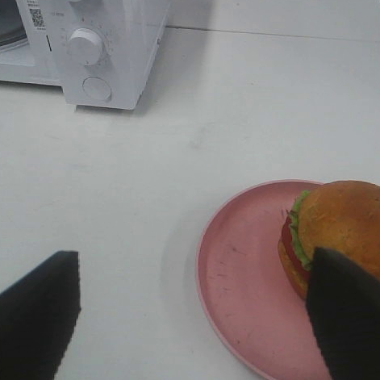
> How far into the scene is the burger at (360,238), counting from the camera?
I'd estimate 0.305 m.
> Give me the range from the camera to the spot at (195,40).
About 0.665 m from the camera.
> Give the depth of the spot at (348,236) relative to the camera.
Around 0.308 m.
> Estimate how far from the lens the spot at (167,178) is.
Its depth is about 0.473 m.
